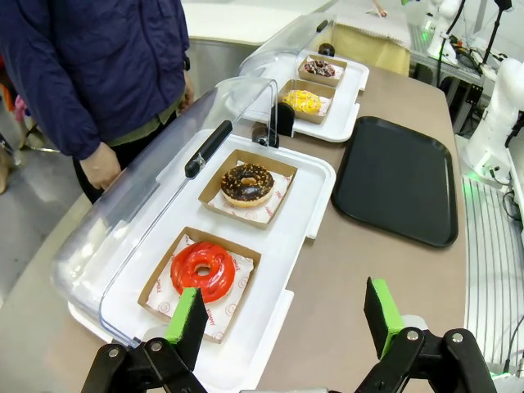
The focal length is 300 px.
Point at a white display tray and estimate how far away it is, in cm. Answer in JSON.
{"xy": [230, 366], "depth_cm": 34.2}
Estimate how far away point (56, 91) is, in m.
0.428
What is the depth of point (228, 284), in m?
0.396
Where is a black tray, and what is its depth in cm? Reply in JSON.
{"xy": [395, 184], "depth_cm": 57.3}
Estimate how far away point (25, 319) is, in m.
1.119
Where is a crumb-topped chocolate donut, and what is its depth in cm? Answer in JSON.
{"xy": [248, 183], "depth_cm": 51.7}
